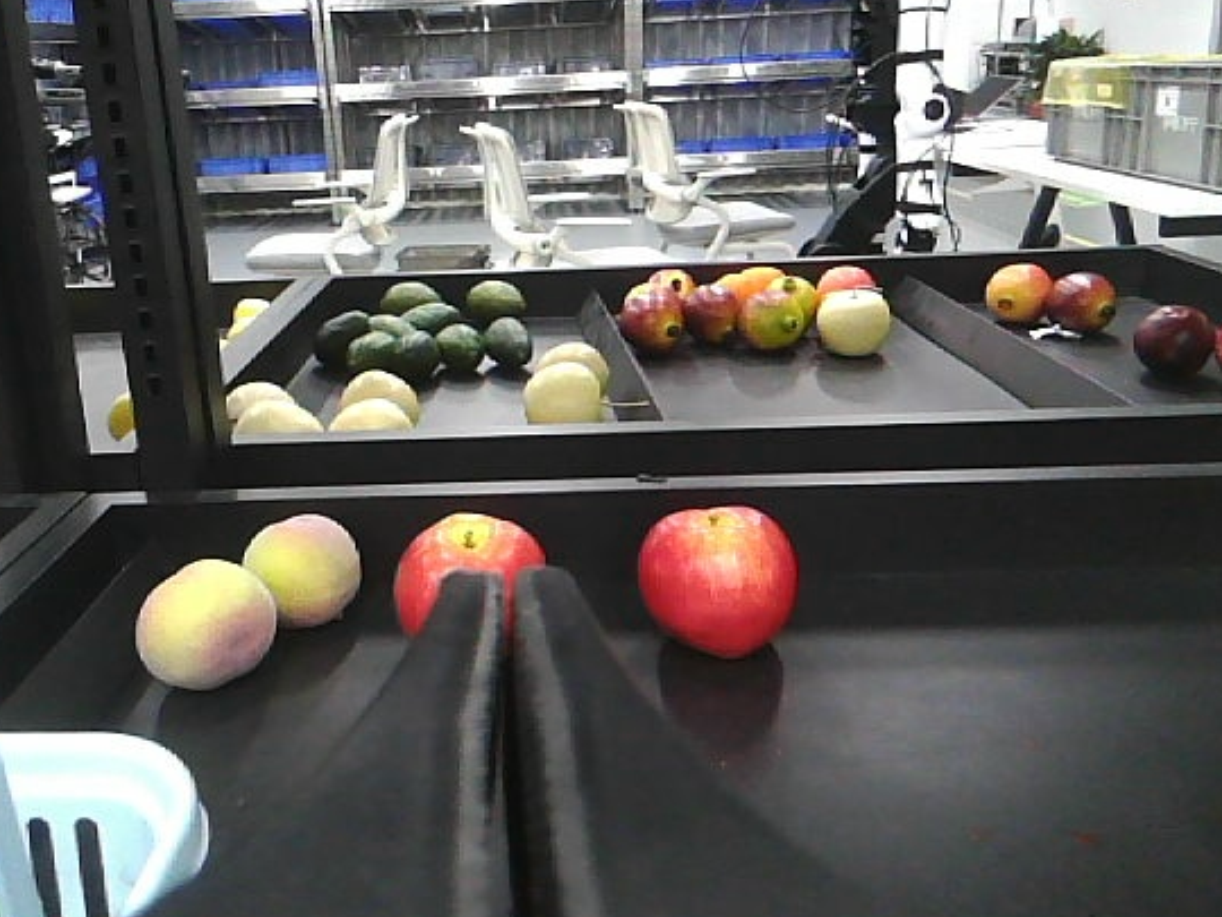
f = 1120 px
(1) Would a 70 millimeters slot accommodate the apple seen at (718, 567) widthwise?
Options: Yes | No
Solution: No
